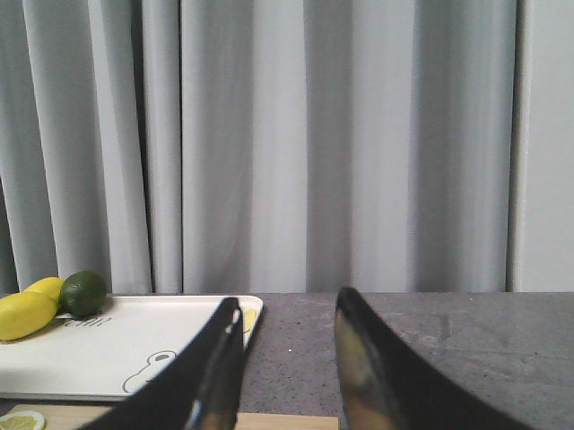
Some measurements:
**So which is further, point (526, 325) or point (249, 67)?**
Point (249, 67)

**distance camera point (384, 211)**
74.0 cm

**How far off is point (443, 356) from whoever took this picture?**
53.2 cm

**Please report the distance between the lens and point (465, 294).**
71.7 cm

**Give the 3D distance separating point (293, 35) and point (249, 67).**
9.0 cm

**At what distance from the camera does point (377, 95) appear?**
70.8 cm

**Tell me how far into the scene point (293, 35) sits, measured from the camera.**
69.5 cm

